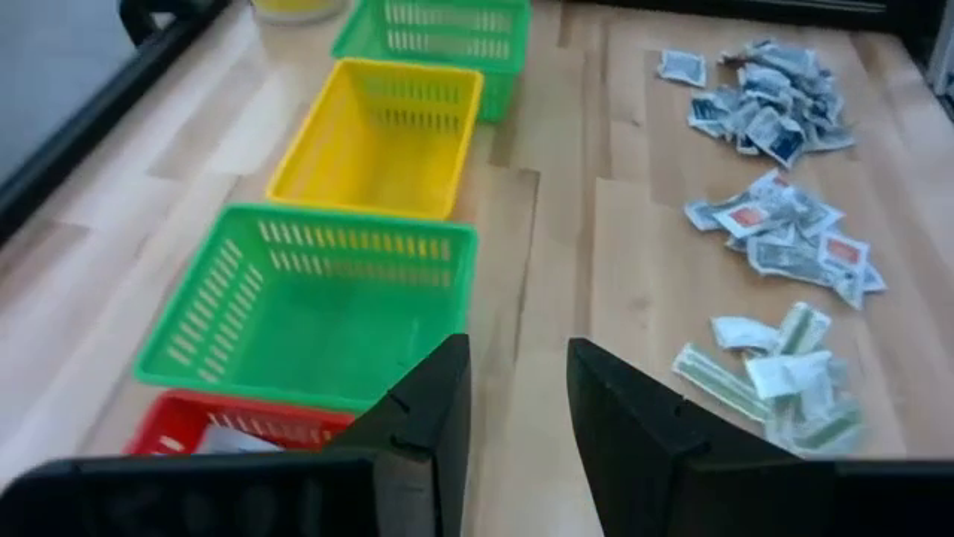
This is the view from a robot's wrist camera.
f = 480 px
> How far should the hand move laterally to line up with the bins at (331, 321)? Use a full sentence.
The lateral offset of the bins at (331, 321) from the gripper fingertips is 4.1 in left.
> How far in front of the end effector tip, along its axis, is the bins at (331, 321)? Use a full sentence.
Along where the gripper points, the separation between its tips and the bins at (331, 321) is 7.0 in.
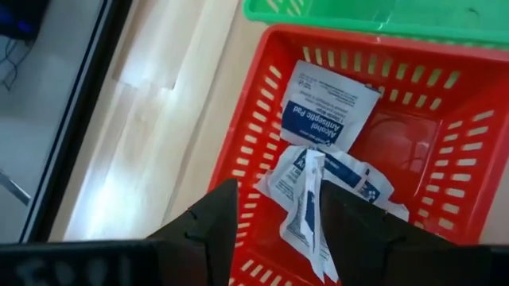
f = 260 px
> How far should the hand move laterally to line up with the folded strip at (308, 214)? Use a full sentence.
The lateral offset of the folded strip at (308, 214) from the gripper fingertips is 0.7 in right.
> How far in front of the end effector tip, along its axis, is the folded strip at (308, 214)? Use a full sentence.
Along where the gripper points, the separation between its tips and the folded strip at (308, 214) is 0.9 in.
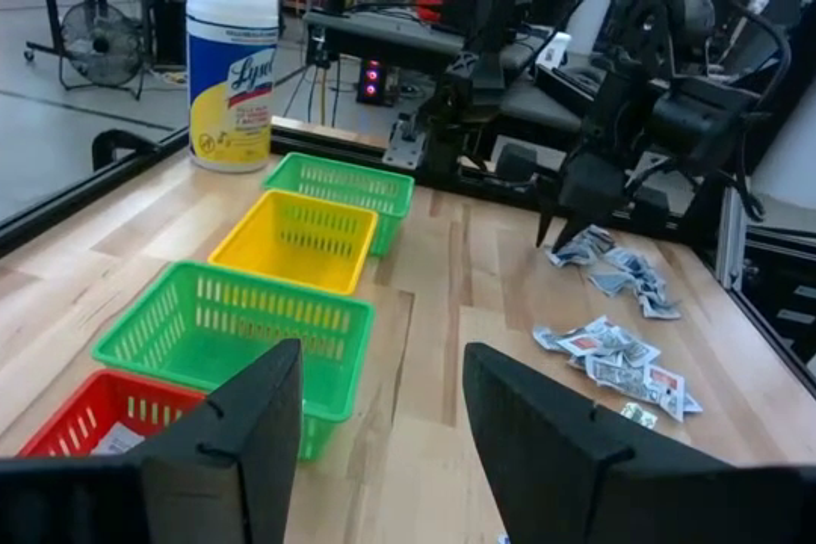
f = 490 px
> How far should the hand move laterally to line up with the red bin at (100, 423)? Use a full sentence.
The lateral offset of the red bin at (100, 423) from the gripper fingertips is 5.6 in left.
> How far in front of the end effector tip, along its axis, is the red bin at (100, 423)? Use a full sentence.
Along where the gripper points, the separation between its tips and the red bin at (100, 423) is 4.9 in.
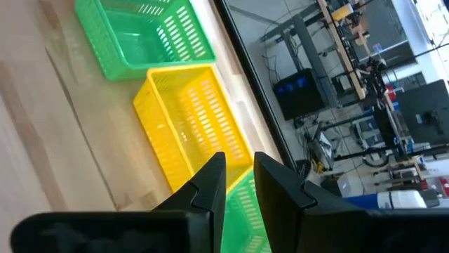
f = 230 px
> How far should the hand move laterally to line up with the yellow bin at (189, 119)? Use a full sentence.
The lateral offset of the yellow bin at (189, 119) from the gripper fingertips is 2.3 in left.
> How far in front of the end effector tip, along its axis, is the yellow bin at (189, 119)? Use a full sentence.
Along where the gripper points, the separation between its tips and the yellow bin at (189, 119) is 8.3 in.
